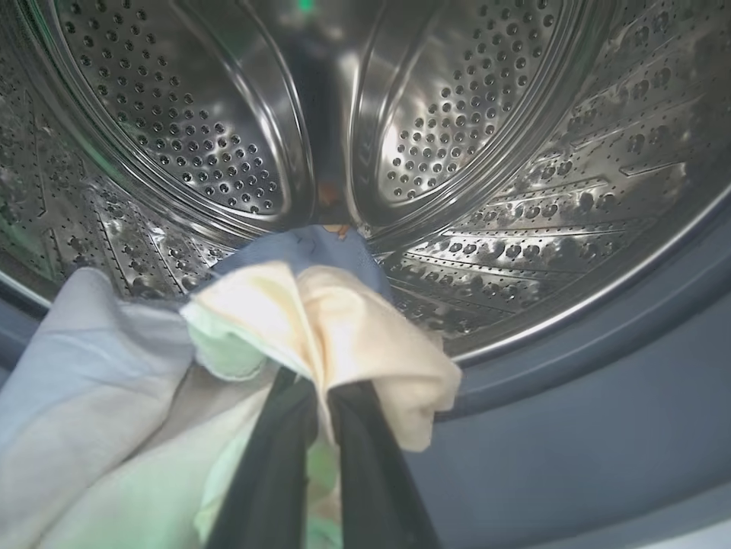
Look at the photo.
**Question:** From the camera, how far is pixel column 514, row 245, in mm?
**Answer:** 350 mm

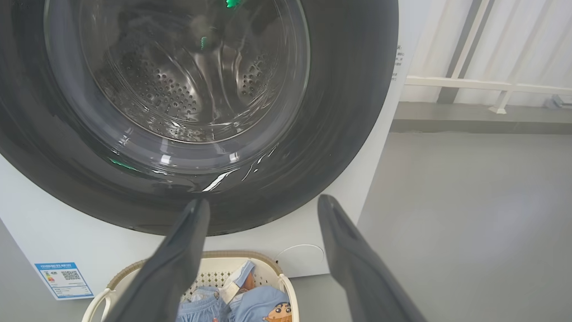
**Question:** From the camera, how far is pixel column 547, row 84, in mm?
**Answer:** 1478 mm

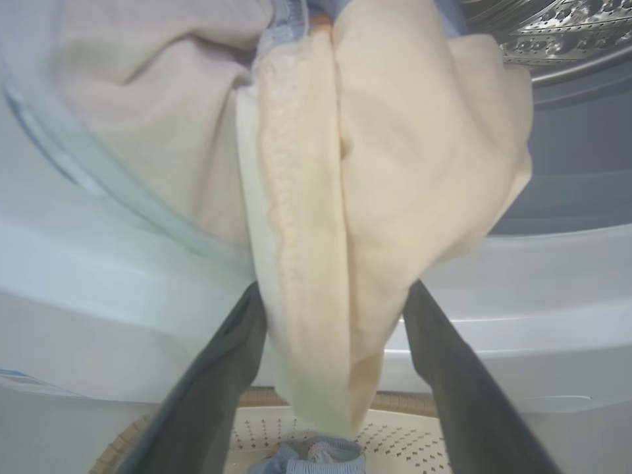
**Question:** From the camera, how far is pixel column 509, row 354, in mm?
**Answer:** 166 mm

